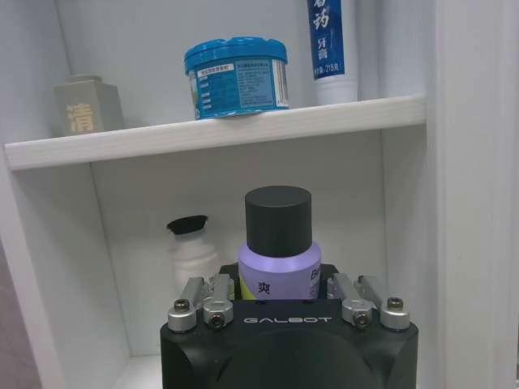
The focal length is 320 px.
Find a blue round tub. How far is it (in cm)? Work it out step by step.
Pixel: (237, 77)
Edge pixels: (190, 82), (285, 70)
Size in the image = √((285 − 190)² + (82 − 70)²) = 96 px
True size ≈ 6.1 cm
Depth = focal length × true size ÷ size in the image = 320 × 6.1 ÷ 96 = 20.3 cm
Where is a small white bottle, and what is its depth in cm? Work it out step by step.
Pixel: (193, 252)
Edge pixels: (170, 256), (215, 248)
Size in the image = √((215 − 170)² + (256 − 248)²) = 46 px
True size ≈ 4.1 cm
Depth = focal length × true size ÷ size in the image = 320 × 4.1 ÷ 46 = 28.5 cm
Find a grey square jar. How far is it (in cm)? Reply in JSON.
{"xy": [87, 104], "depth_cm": 23.3}
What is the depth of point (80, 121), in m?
0.235
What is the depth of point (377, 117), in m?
0.195
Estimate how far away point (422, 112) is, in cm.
19.2
